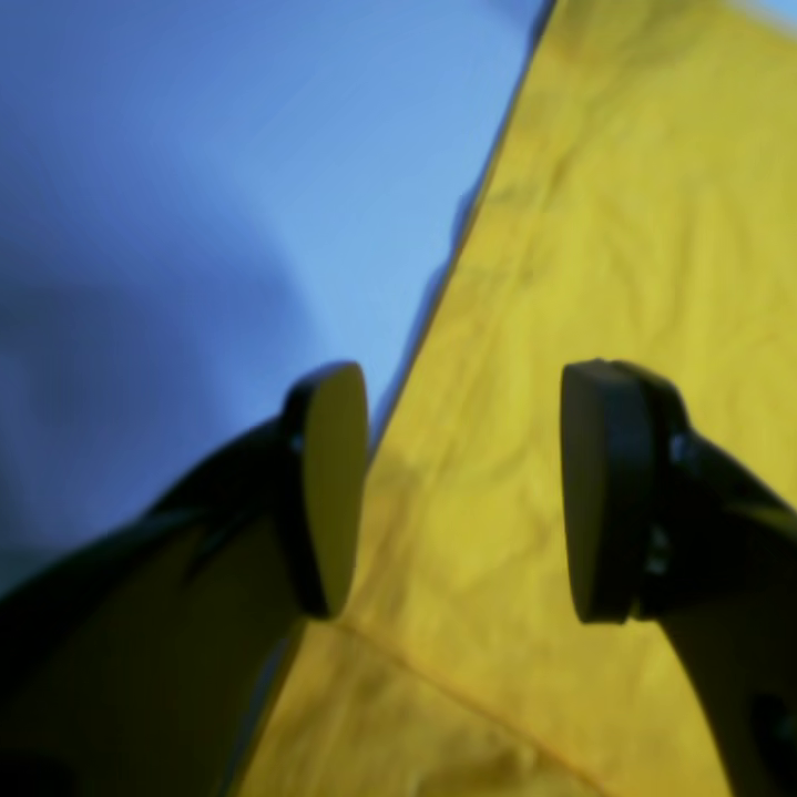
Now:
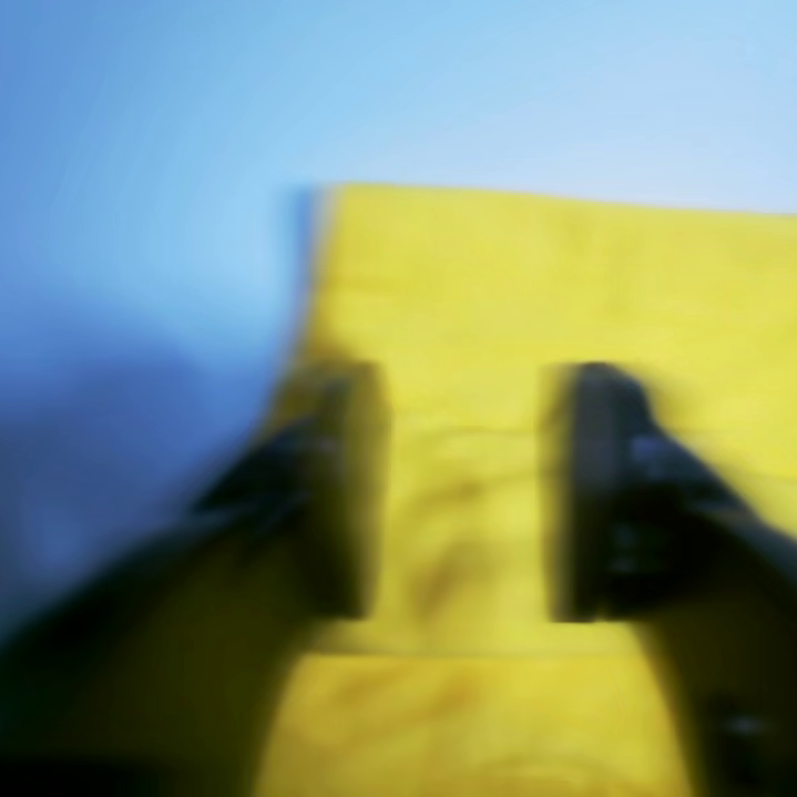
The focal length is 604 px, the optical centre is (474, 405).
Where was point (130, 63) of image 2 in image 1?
[244, 238]
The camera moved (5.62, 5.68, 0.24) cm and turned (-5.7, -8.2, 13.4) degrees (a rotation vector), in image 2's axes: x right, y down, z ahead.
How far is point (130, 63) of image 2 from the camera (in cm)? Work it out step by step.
In image 1: (244, 238)
Lens distortion: small
With the camera's turn undone = (244, 238) rotated by (5.7, 8.2, -13.4) degrees = (295, 229)
Parallax in y = 229 − 63 = 166 px
Pixels from centre = 229 − 405 = -176 px
Depth = (focal length × move down − pixels from centre × move ahead) / parallax = (604 × 5.68 − (-176) × 0.24) / 166 = (3430.72 − (-42.24)) / 166 = 3472.96 / 166 = 20.9 cm
